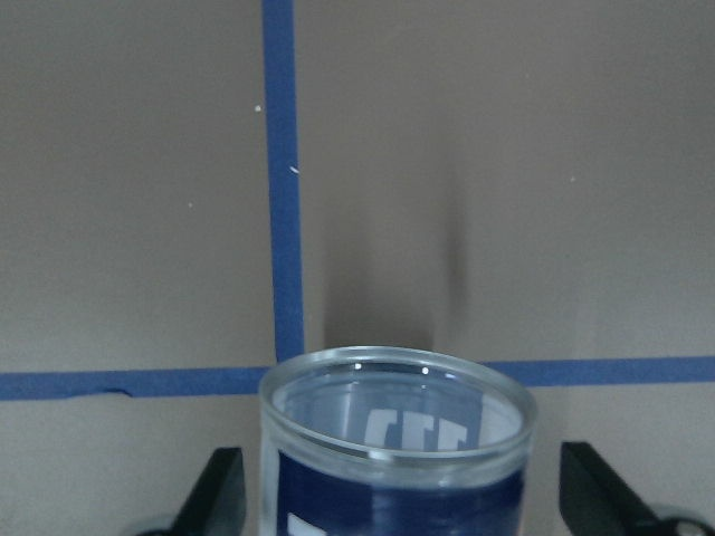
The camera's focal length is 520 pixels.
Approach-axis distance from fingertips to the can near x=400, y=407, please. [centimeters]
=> 2.1 cm
